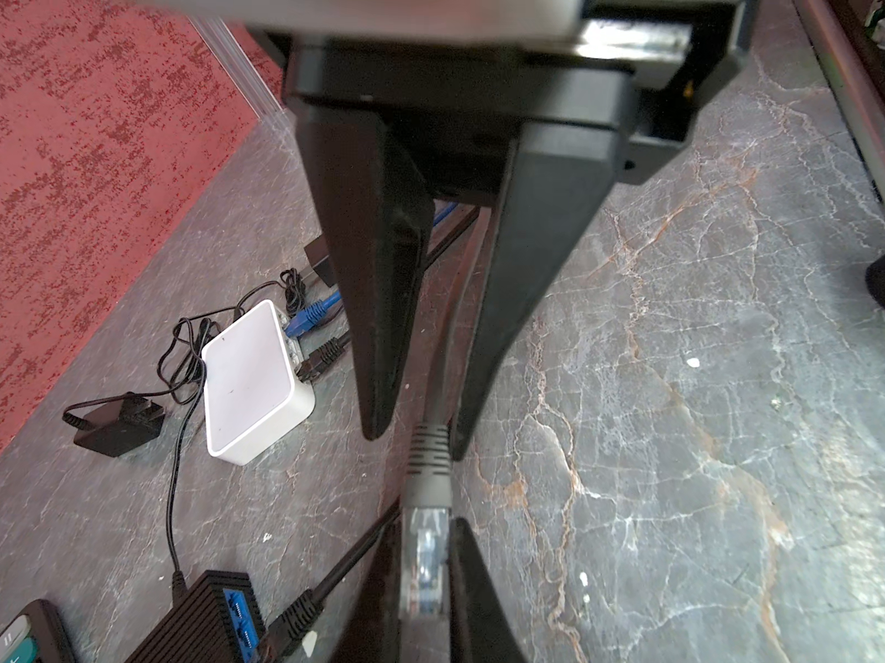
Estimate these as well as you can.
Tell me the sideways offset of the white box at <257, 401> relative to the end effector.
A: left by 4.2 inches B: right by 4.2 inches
A
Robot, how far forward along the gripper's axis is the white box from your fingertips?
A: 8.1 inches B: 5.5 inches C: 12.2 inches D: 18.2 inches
B
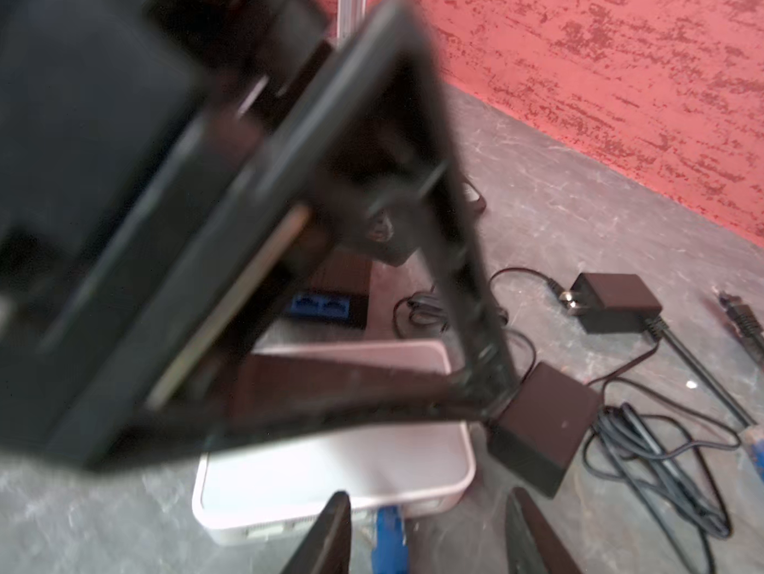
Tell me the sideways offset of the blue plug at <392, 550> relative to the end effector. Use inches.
Left by 0.4 inches
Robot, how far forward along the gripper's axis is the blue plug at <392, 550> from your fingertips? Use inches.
0.7 inches
